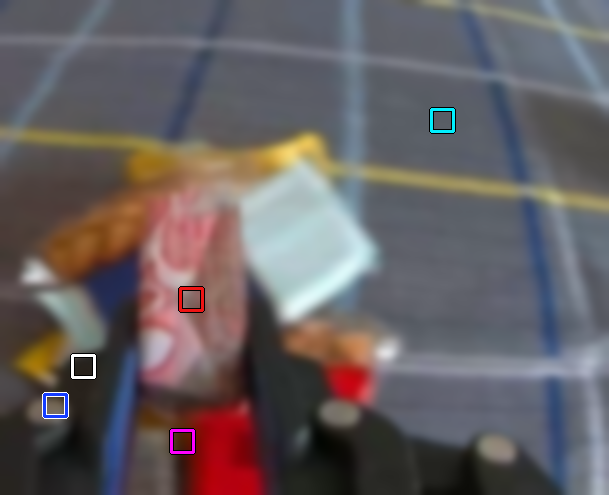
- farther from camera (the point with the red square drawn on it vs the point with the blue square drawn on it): point with the red square drawn on it
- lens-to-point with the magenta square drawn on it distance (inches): 6.5
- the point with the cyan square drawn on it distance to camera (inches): 12.3
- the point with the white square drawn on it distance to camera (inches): 3.4
